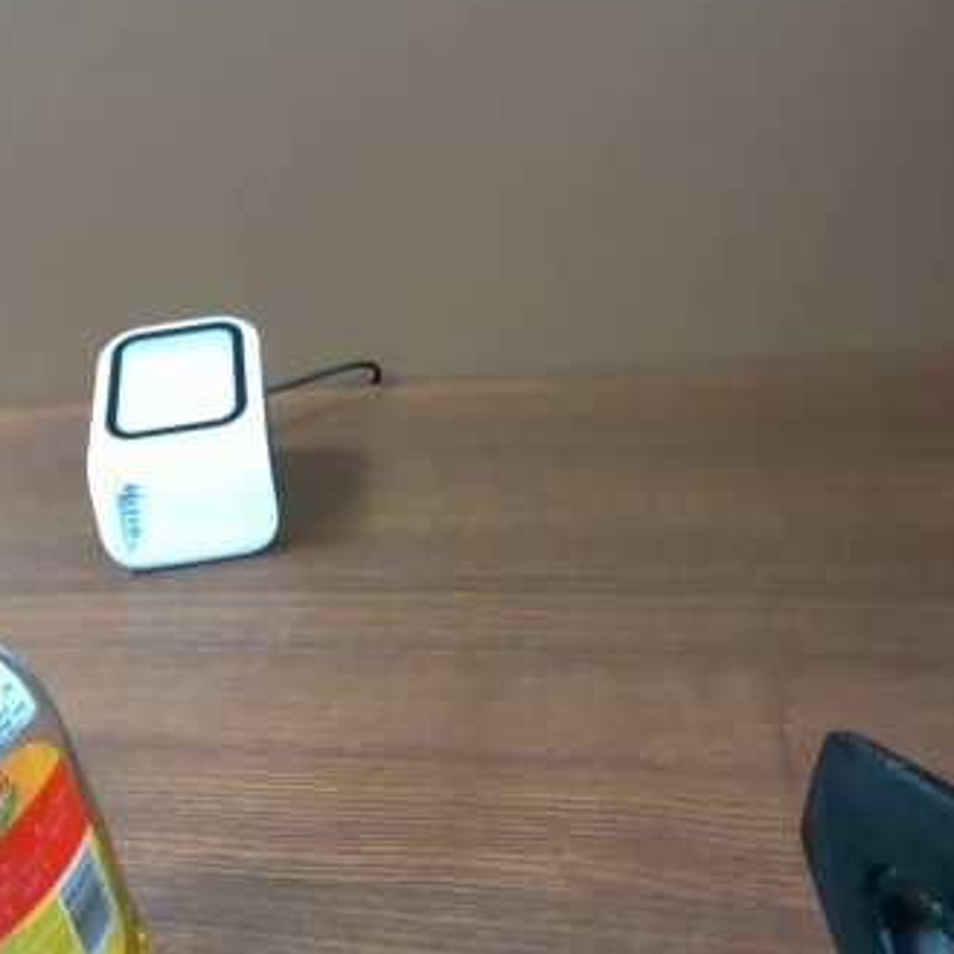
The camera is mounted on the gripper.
hand-cam up/down offset from the gripper axis to the bottle ... Down 96 millimeters.
the white-faced barcode scanner ahead of fingertips along the tool axis ... 330 millimeters.
fingertip plane to the bottle ... 70 millimeters.
